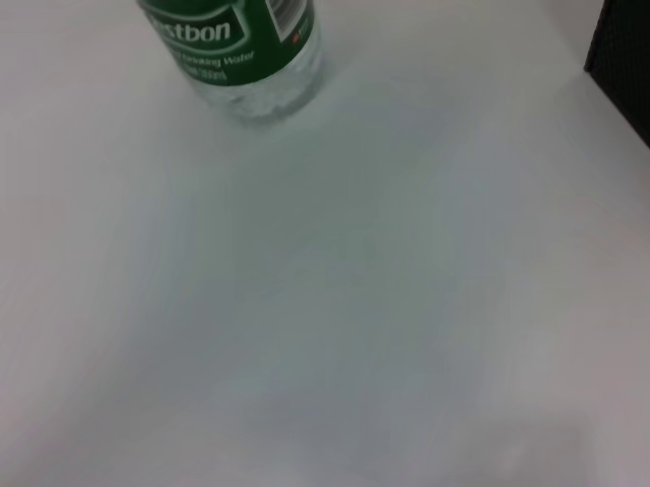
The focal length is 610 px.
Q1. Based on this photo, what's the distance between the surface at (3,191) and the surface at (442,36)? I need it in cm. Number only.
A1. 19.9

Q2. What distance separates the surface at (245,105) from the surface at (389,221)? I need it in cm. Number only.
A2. 7.4

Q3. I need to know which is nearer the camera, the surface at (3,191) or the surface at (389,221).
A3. surface at (389,221)

